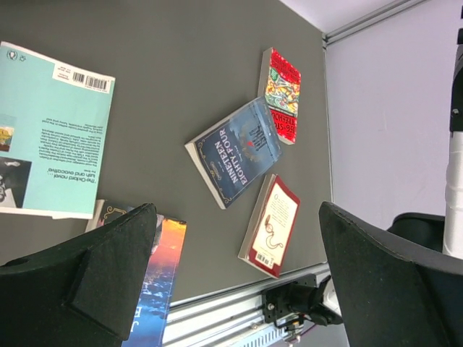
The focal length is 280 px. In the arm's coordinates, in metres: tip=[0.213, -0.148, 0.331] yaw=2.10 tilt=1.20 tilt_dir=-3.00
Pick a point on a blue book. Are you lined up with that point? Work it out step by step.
Blue book: at (239, 152)
Going straight down, the gripper lands at: (82, 218)
Error right in the image ≈ 0.275 m
Error up in the image ≈ 0.133 m
Image right, in the arm's axes = (cos(yaw), sin(yaw)) = (cos(2.10), sin(2.10)) = (-0.505, 0.863)
Image up, in the arm's axes = (-sin(yaw), cos(yaw)) = (-0.863, -0.505)
Move = error right × image right + error up × image up = 0.275 × (-0.505, 0.863) + 0.133 × (-0.863, -0.505) = (-0.254, 0.170) m
Goal = tip + move = (0.213, -0.148) + (-0.254, 0.170) = (-0.041, 0.022) m
Length of the move = √((-0.254)² + 0.170²) = 0.306 m
Lined up (within 0.02 m)? 0.306 ≥ 0.02, so no
